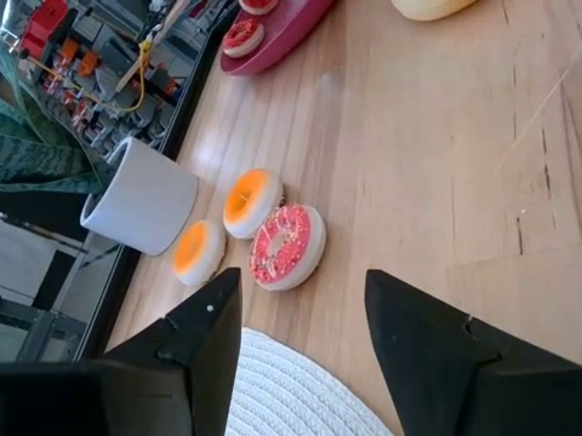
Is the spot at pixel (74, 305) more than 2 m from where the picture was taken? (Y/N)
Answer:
Y
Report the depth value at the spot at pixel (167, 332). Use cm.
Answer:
Somewhere near 6.8 cm.
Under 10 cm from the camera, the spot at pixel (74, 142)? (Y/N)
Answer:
N
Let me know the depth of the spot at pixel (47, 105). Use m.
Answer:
It's about 0.308 m away.
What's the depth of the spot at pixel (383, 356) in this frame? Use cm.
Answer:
9.4 cm from the camera.
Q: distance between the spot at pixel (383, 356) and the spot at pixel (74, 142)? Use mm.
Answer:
Approximately 319 mm.
